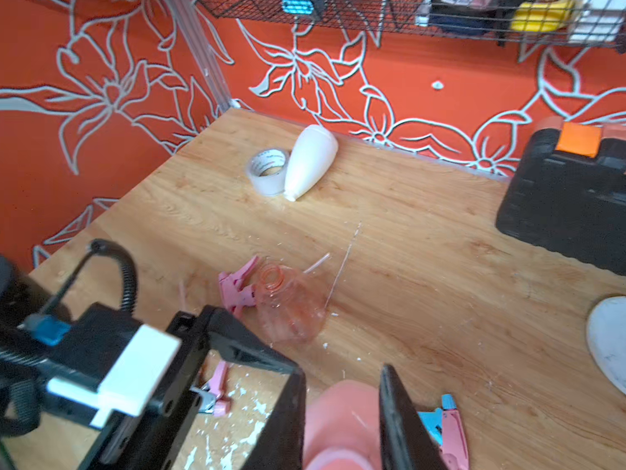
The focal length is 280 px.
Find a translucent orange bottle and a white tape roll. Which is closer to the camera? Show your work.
Translucent orange bottle: at (289, 297), depth ≈ 34.0 cm
White tape roll: at (273, 158), depth ≈ 61.8 cm
Comparison: 34.0 < 61.8
Closer: translucent orange bottle
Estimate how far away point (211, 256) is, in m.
0.52
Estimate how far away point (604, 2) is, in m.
0.23
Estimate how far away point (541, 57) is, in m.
0.41
